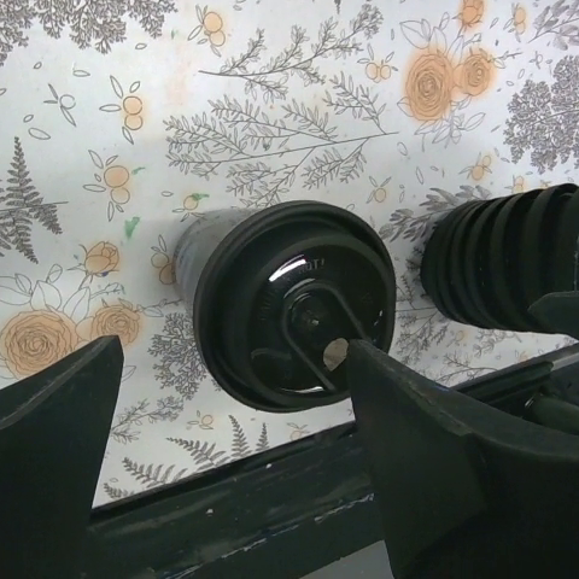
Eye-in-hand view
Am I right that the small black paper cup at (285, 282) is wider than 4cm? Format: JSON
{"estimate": true}
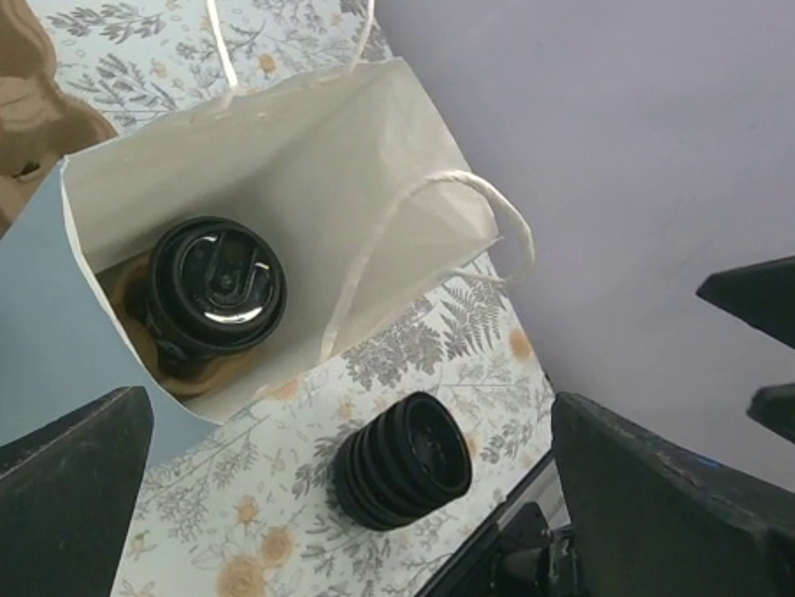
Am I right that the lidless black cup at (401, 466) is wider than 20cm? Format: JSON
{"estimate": false}
